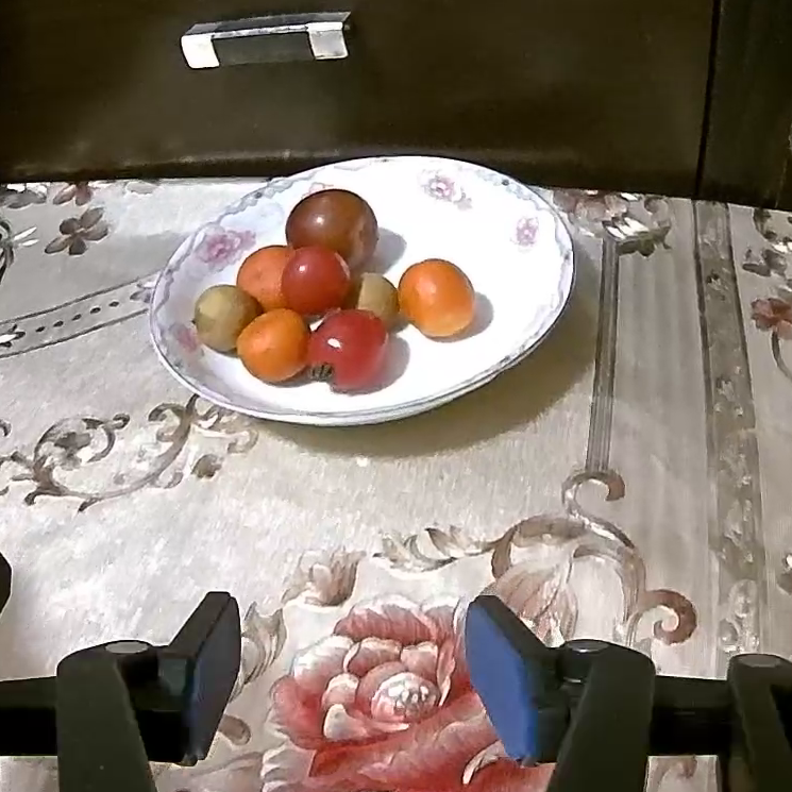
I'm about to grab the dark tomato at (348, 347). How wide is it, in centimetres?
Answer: about 2.9 centimetres
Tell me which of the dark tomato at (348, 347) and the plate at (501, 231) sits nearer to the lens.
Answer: the dark tomato
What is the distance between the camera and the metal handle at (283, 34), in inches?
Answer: about 14.1 inches
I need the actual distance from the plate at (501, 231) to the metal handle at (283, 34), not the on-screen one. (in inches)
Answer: about 5.8 inches
